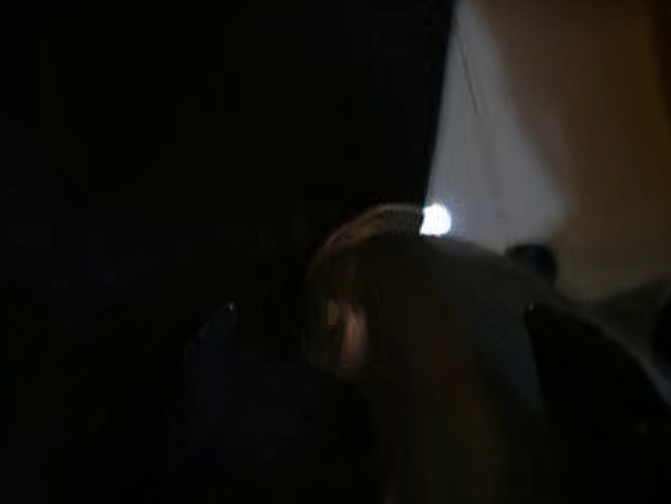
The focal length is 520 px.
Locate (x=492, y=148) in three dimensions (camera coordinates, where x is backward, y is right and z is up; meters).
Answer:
(-0.634, 0.191, 0.126)

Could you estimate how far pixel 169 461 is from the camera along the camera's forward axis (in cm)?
7.0

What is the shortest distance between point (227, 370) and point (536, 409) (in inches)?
2.38

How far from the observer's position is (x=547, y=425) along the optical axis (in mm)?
93

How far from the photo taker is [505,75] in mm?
639

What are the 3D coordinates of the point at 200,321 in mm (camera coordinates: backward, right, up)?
(-95, -25, -13)

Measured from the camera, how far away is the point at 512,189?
0.637 metres

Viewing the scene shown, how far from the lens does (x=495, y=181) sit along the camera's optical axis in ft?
2.083

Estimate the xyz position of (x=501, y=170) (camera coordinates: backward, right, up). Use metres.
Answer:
(-0.636, 0.203, 0.099)

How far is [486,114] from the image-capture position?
63.3 centimetres

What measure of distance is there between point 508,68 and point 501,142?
0.305 feet

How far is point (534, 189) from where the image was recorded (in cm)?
64.1

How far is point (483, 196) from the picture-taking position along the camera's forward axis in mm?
632

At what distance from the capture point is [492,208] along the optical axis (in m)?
0.634

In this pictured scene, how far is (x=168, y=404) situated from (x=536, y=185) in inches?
25.06
